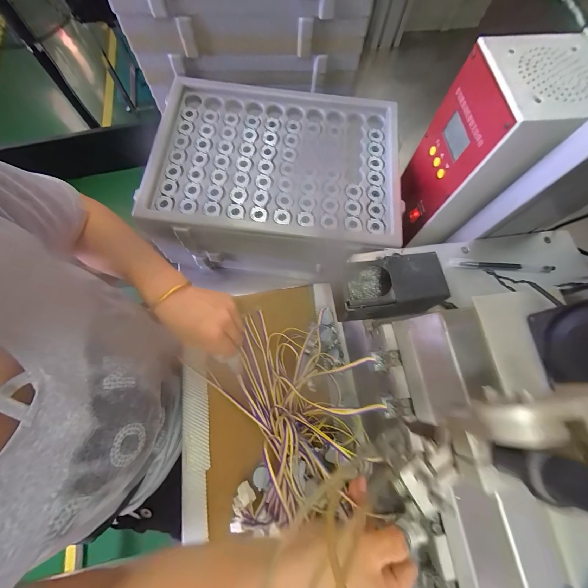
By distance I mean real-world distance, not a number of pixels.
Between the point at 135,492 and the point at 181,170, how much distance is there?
499 mm

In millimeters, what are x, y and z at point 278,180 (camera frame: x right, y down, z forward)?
(-25, -184, 419)

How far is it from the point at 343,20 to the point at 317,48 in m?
0.055

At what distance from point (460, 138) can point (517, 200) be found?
0.113 meters

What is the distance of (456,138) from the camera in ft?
1.146

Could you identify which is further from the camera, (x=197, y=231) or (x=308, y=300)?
(x=308, y=300)

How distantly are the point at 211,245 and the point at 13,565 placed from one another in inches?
14.32

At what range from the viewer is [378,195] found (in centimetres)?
41.7

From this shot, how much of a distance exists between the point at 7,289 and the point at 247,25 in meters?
0.504

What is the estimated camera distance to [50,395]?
178 mm

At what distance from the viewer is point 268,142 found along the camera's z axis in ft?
1.436

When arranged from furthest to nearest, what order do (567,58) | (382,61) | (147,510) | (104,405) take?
1. (382,61)
2. (147,510)
3. (567,58)
4. (104,405)

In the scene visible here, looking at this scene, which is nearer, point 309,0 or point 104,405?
point 104,405

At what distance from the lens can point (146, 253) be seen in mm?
321

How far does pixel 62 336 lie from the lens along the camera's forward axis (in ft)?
0.680

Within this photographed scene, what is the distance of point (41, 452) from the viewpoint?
6.74 inches

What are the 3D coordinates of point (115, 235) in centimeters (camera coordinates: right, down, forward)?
(-22.2, -7.3, 32.1)

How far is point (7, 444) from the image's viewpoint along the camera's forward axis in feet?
0.518

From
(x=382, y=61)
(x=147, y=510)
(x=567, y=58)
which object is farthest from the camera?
(x=382, y=61)

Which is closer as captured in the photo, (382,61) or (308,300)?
(308,300)

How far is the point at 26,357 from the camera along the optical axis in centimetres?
18.2

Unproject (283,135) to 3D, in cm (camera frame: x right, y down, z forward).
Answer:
(-1.8, -26.9, 44.1)
